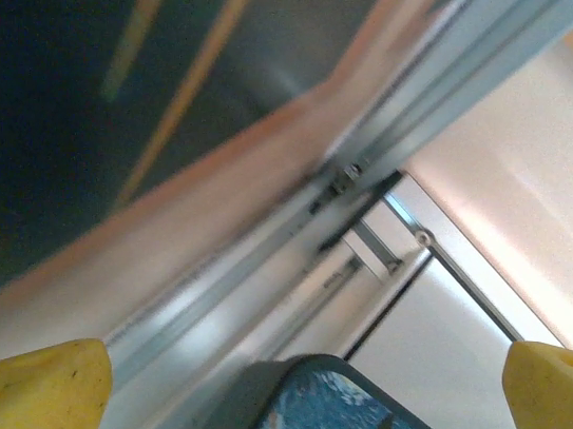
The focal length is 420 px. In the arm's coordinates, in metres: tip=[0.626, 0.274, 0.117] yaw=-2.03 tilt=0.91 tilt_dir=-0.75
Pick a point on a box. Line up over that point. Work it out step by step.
Box: pixel (335, 417)
Spot straight below the gripper: (269, 365)
Gap right in the image ≈ 0.017 m
Gap up in the image ≈ -0.014 m
Image right, in the arm's axes = (cos(yaw), sin(yaw)) = (cos(-2.03), sin(-2.03)) = (-0.443, -0.896)
Image up, in the arm's axes = (-sin(yaw), cos(yaw)) = (0.896, -0.443)
Move = gap right * image right + gap up * image up = 0.017 * (-0.443, -0.896) + (-0.014) * (0.896, -0.443) = (-0.020, -0.009) m
Target = tip + move = (0.626, 0.274) + (-0.020, -0.009) = (0.606, 0.265) m
Length of the move = sqrt((-0.020)^2 + (-0.009)^2) = 0.022 m
Lined up before the move (within 0.02 m)? 0.022 >= 0.02, so no
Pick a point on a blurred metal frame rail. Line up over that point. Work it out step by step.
Blurred metal frame rail: pixel (387, 133)
Spot straight below the gripper: (269, 365)
Gap right in the image ≈ 0.070 m
Gap up in the image ≈ 0.116 m
Image right, in the arm's axes = (cos(yaw), sin(yaw)) = (cos(-2.03), sin(-2.03)) = (-0.443, -0.896)
Image up, in the arm's axes = (-sin(yaw), cos(yaw)) = (0.896, -0.443)
Move = gap right * image right + gap up * image up = 0.070 * (-0.443, -0.896) + 0.116 * (0.896, -0.443) = (0.073, -0.114) m
Target = tip + move = (0.626, 0.274) + (0.073, -0.114) = (0.699, 0.160) m
Length of the move = sqrt(0.073^2 + (-0.114)^2) = 0.135 m
Lined up before the move (within 0.02 m)? 0.135 >= 0.02, so no
